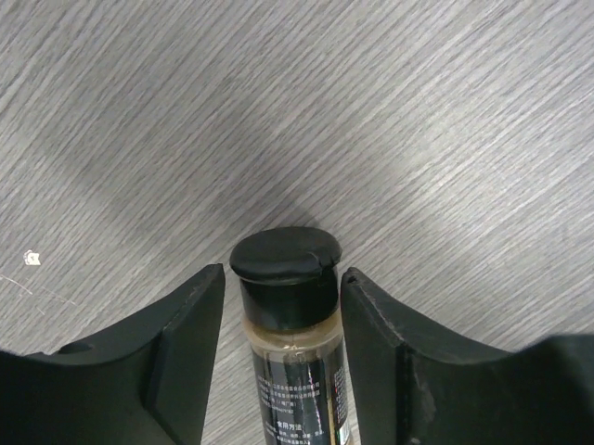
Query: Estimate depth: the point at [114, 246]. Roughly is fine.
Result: 7in.
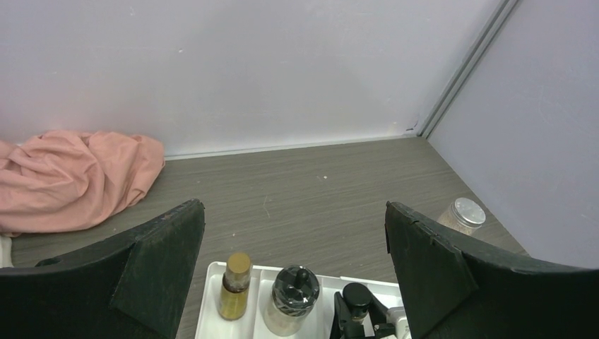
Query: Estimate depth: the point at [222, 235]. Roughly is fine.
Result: 22in.
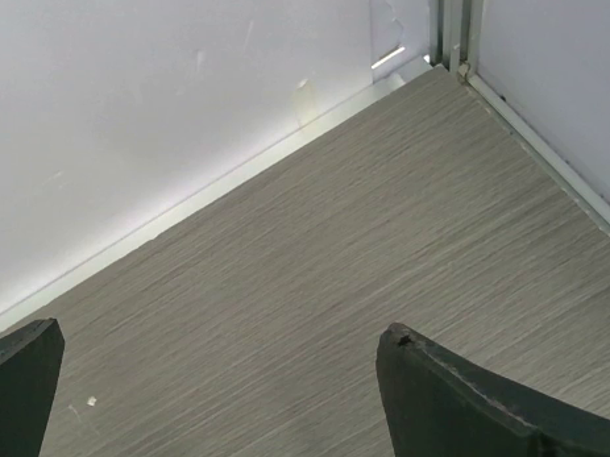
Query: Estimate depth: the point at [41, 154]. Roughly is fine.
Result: 16in.
